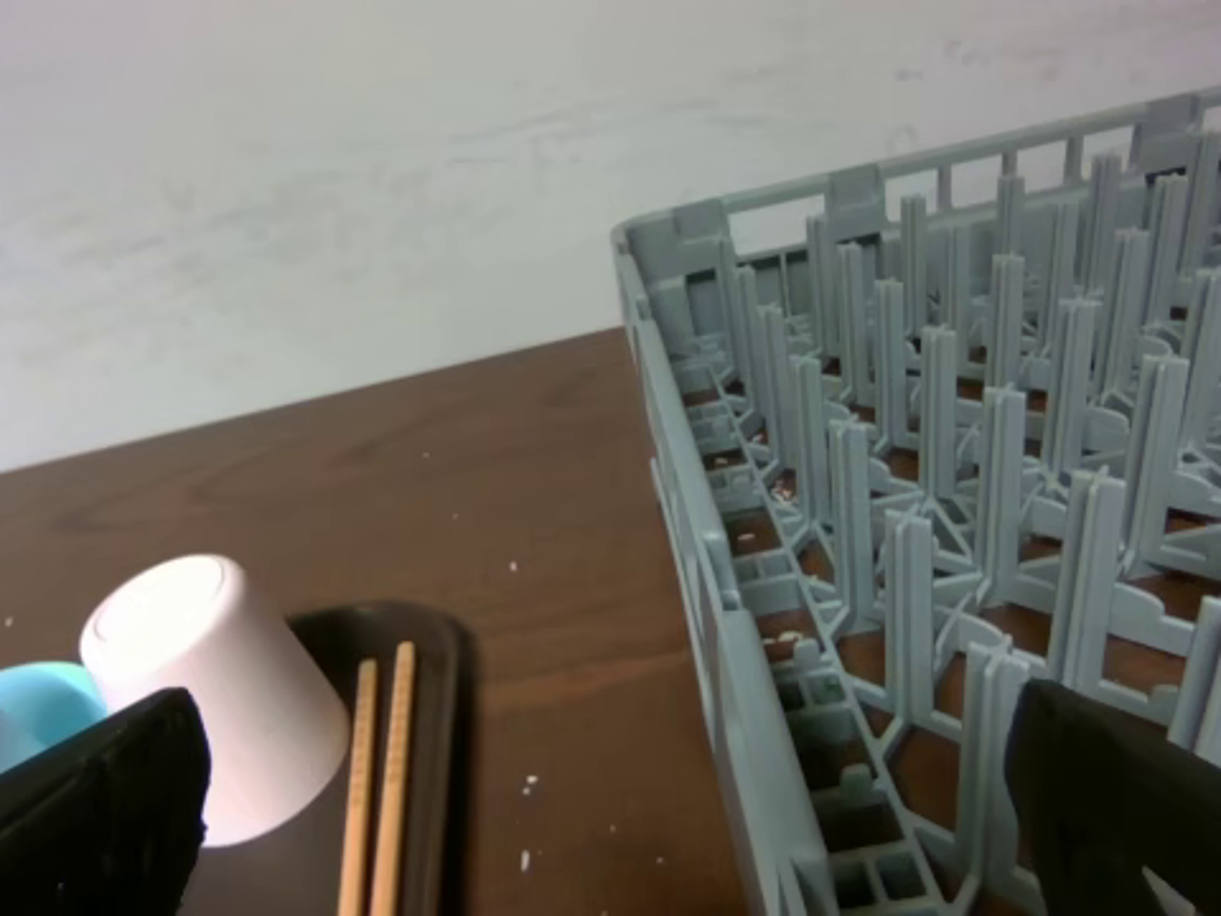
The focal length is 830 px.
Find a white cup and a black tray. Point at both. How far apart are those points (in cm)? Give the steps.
White cup: pixel (184, 632), depth ≈ 26.7 cm
Black tray: pixel (265, 876), depth ≈ 27.7 cm
Offset in the image plane ≈ 8.8 cm
Depth offset = 27.7 − 26.7 = 1.0 cm
Straight-line distance = √(offset in the image plane² + depth offset²) = √(8.8² + 1.0²) = 8.9 cm
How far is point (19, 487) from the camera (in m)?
0.600
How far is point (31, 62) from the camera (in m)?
0.497
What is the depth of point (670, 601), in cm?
35.6
